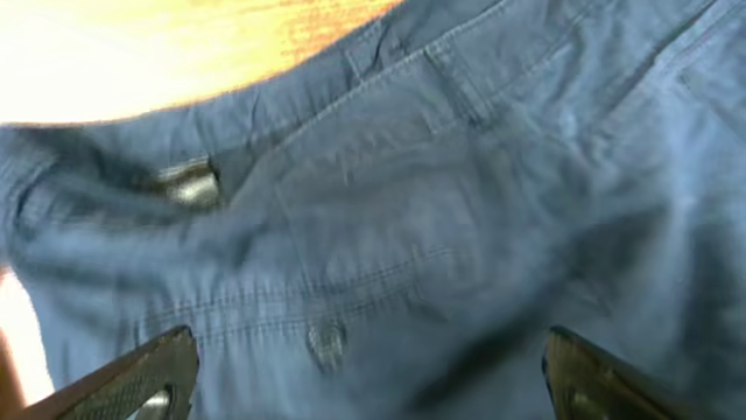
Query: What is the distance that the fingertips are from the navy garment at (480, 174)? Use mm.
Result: 140
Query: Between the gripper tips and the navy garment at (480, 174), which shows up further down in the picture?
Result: the gripper tips
